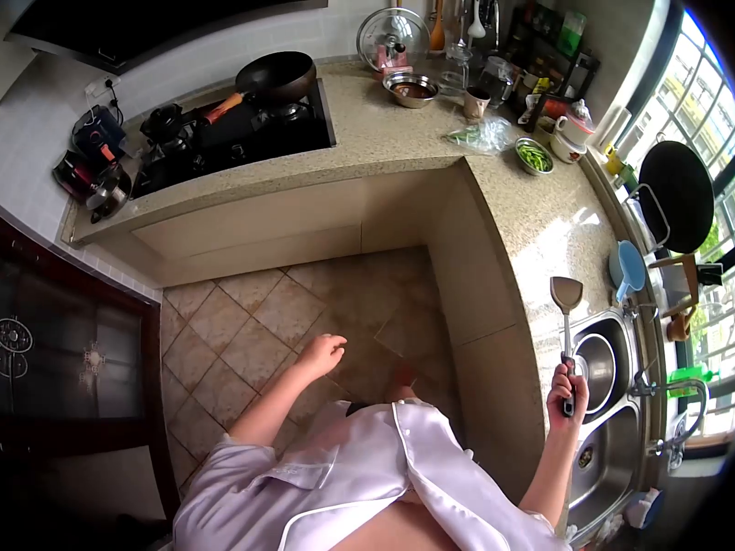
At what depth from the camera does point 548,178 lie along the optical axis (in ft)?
2.635

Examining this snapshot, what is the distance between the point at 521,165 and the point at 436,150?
1.037ft

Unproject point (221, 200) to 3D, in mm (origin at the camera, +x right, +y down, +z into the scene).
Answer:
(-454, -238, 785)

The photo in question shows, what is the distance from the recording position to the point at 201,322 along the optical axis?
1.403 metres

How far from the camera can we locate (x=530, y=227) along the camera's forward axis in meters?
0.728

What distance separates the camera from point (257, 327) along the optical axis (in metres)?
1.409

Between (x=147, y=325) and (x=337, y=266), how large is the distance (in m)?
1.219

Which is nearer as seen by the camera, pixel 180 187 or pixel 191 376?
pixel 180 187

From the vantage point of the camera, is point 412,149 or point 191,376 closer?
point 412,149

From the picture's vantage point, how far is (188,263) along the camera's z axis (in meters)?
1.354

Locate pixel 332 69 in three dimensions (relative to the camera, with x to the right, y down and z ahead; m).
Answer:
(-0.120, -0.870, 0.958)

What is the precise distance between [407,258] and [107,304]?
1699mm

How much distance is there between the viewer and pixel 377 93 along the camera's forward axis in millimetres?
933

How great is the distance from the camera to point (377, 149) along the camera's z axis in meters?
0.807

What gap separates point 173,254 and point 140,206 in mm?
595

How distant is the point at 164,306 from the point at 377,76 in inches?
68.80

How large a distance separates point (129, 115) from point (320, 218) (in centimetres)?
114.6

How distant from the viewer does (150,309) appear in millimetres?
1350

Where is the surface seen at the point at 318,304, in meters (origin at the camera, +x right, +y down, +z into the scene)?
(-0.253, 0.154, 1.465)

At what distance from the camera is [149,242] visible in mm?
1132
